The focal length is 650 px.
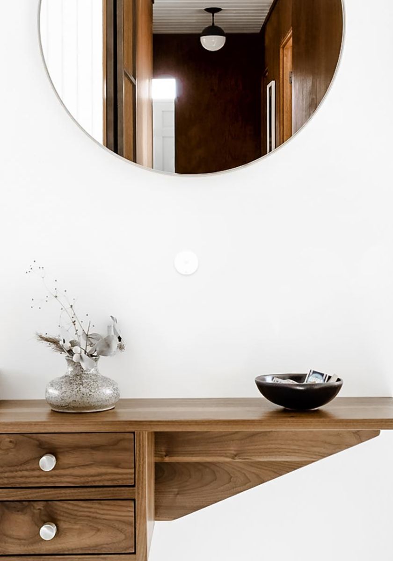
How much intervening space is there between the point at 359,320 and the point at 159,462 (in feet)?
2.05

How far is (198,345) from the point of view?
170cm

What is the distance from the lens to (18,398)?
171 cm

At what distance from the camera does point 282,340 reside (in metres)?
1.70

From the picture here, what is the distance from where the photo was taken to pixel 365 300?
169 centimetres

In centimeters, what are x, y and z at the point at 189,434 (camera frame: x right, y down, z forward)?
(-2, 37, 155)

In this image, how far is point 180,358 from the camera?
5.57 ft

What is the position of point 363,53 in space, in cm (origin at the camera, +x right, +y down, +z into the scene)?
(43, -59, 168)

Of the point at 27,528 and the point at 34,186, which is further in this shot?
the point at 34,186

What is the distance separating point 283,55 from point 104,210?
604mm

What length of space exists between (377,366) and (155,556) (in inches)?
31.8

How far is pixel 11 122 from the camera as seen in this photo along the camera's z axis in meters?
1.69

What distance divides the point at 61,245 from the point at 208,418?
618mm

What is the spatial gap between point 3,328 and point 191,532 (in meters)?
0.77

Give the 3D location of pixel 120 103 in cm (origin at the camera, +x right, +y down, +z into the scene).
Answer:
(-20, -46, 167)

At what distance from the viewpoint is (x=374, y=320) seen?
1.69 metres

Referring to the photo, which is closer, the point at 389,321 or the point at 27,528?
the point at 27,528

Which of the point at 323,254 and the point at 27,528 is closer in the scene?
the point at 27,528

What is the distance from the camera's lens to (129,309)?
1701 mm

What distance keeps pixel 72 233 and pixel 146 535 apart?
0.77m

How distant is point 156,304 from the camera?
1.70 metres
